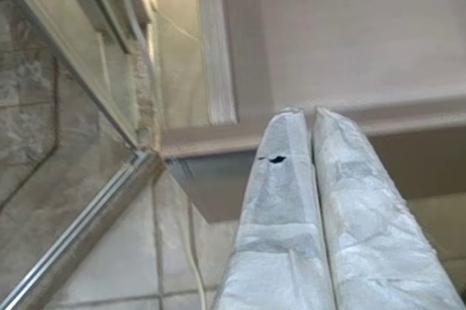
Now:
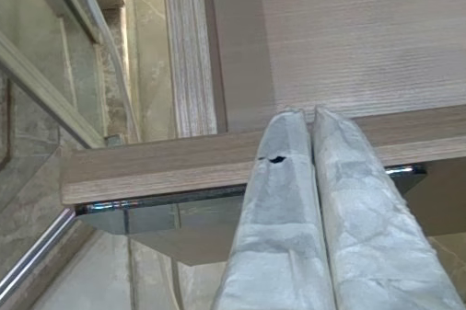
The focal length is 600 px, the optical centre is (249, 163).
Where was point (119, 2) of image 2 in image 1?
[147, 19]
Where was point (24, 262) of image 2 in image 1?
[72, 230]
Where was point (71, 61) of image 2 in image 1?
[108, 67]
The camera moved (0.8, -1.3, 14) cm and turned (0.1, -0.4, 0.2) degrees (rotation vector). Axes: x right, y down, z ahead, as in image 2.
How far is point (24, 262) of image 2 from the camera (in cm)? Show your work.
In image 1: (72, 230)
Lens distortion: small
Corrected for the turn = (72, 230) rotated by (-0.1, 0.4, -0.2) degrees = (77, 232)
Shift in x = 77 - 24 = 53 px
Pixels from centre = 77 - 249 = -172 px
Depth = (focal length * move right - pixels from centre * move ahead) / shift = (600 * 0.8 - (-172) * 14) / 53 = (480 - (-2408)) / 53 = 2888 / 53 = 54.5 cm
